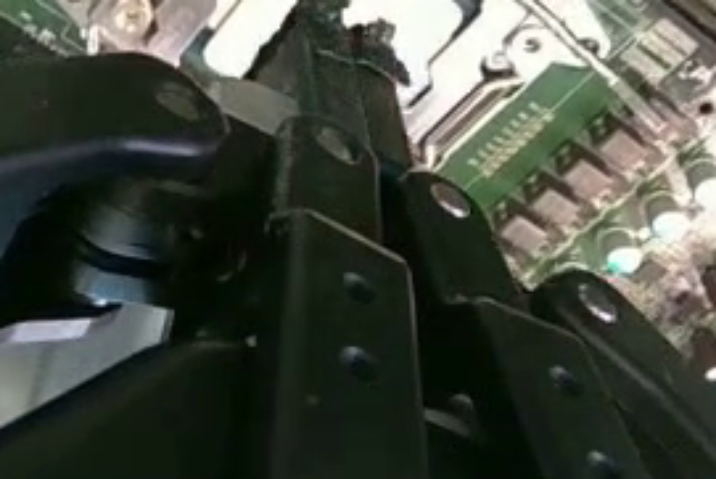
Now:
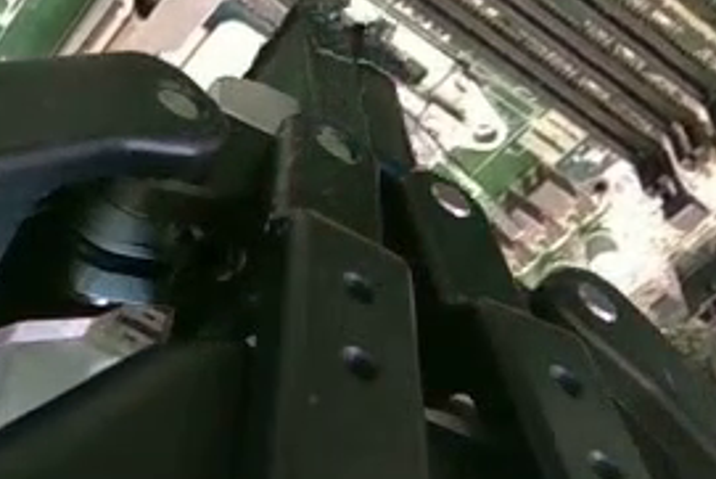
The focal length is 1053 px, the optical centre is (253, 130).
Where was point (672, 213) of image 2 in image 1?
out of view
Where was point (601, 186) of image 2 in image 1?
[706, 107]
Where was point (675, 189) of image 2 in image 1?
out of view
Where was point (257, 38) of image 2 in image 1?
out of view
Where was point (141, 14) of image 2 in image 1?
out of view
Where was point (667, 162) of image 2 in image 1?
out of view
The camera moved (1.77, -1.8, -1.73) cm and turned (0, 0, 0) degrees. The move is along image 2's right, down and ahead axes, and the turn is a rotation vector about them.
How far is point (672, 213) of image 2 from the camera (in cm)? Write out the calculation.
Same point in image 1: out of view, so can't triangulate
Depth ≈ 22.5 cm
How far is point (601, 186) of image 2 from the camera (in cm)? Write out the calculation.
Same point in image 1: (706, 107)
Lens distortion: small
Corrected for the turn = (706, 107) rotated by (0, 0, 0) degrees = (706, 107)
Disparity in x = 706 - 601 = 105 px
Pixels from centre = 706 - 253 = 453 px
Depth = (focal length * move right - pixels from centre * move ahead) / disparity = (1053 * 1.77 - 453 * (-1.73)) / 105 = (1863.81 - (-783.69)) / 105 = 2647.5 / 105 = 25.2 cm
